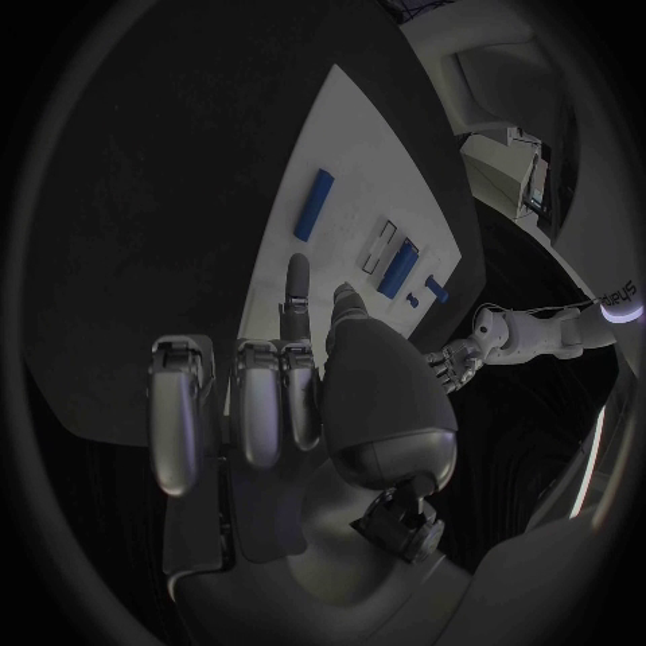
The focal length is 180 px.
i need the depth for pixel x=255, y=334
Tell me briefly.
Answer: Pixel x=255, y=334 lies at roughly 204 mm from the camera.
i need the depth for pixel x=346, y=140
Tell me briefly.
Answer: Pixel x=346, y=140 lies at roughly 127 mm from the camera.
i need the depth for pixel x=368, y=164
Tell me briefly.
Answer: Pixel x=368, y=164 lies at roughly 147 mm from the camera.
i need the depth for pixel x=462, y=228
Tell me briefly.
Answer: Pixel x=462, y=228 lies at roughly 269 mm from the camera.
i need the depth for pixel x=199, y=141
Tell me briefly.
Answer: Pixel x=199, y=141 lies at roughly 87 mm from the camera.
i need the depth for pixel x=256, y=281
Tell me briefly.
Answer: Pixel x=256, y=281 lies at roughly 171 mm from the camera.
